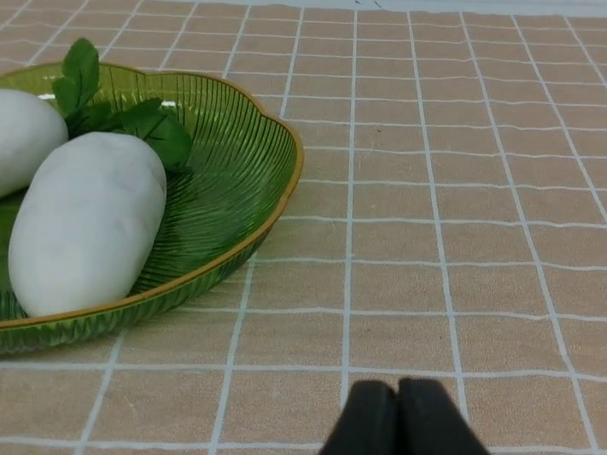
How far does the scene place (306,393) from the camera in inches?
12.19

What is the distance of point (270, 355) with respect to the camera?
328mm

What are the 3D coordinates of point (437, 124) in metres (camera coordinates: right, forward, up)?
(0.090, 0.516, 0.070)

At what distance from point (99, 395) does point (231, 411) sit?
0.173 feet

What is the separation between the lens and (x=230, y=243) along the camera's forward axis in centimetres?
38.7

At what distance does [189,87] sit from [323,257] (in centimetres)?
14.9

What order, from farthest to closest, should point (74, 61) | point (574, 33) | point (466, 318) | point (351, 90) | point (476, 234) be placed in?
point (574, 33)
point (351, 90)
point (74, 61)
point (476, 234)
point (466, 318)

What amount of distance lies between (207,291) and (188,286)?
5.2 centimetres

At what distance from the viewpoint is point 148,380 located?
0.319 metres

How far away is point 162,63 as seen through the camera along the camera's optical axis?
60.3 cm

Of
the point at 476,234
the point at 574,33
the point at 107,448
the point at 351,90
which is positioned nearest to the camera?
the point at 107,448

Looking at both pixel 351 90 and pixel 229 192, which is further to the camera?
pixel 351 90

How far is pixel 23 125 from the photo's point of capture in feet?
1.365

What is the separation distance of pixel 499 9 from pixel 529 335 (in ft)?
1.549

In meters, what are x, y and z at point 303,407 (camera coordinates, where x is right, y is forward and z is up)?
(0.000, 0.303, -0.071)

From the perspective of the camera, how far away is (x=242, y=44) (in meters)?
0.634

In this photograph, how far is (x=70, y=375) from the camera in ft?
1.059

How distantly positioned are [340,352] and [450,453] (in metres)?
0.241

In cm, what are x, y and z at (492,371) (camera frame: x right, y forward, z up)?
(7.9, 31.7, -6.0)

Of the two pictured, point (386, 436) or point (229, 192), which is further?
point (229, 192)

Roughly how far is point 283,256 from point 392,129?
0.159m

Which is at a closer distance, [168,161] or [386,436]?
[386,436]

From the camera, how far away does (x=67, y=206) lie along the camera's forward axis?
34.1cm
